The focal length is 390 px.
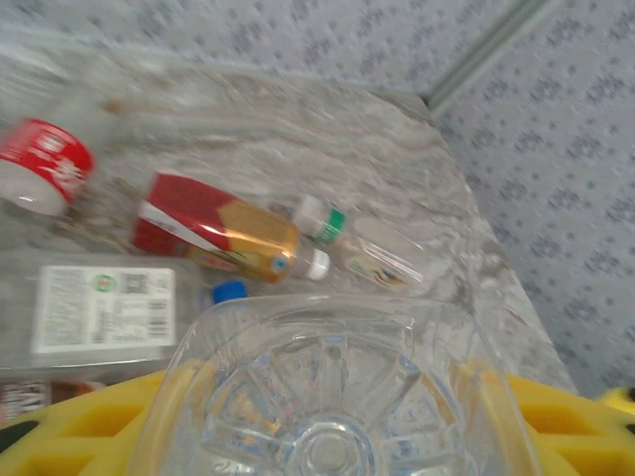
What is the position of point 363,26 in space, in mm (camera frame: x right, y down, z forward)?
(61, -312, 568)

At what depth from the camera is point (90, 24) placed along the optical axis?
0.421 metres

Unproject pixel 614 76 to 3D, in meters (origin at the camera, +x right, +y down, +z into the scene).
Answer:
(0.424, -0.235, 0.559)

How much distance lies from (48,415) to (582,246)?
72.0 centimetres

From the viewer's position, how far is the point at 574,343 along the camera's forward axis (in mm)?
642

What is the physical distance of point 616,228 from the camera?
57.8cm

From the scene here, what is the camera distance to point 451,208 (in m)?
0.634

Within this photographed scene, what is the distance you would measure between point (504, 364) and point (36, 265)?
54.2cm

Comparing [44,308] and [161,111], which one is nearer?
[44,308]

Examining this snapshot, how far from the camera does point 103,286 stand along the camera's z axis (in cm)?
27.7

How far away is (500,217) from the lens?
72.5cm

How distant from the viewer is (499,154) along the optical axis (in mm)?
712

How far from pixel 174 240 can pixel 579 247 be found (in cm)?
61.5

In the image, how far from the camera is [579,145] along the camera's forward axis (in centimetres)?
60.5

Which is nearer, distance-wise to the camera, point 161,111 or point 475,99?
point 161,111

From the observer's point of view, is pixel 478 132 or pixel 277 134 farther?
pixel 478 132

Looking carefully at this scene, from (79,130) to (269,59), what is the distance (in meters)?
0.291
